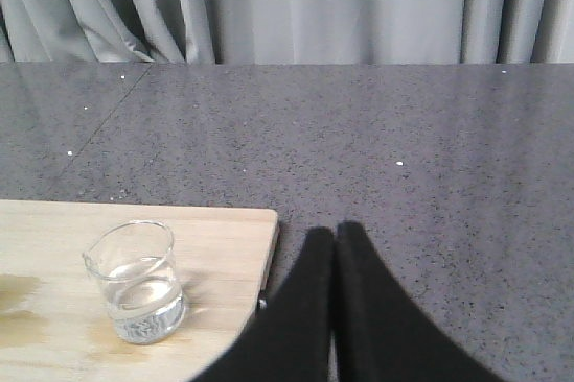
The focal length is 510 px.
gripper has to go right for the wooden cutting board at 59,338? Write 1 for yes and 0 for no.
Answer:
0
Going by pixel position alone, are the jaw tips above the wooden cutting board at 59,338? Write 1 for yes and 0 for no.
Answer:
1.
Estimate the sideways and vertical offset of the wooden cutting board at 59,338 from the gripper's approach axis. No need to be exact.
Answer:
17 cm to the left, then 17 cm down.
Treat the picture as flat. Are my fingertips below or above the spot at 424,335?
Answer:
Above.
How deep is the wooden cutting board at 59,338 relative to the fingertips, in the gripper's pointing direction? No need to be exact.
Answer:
About 16 cm.
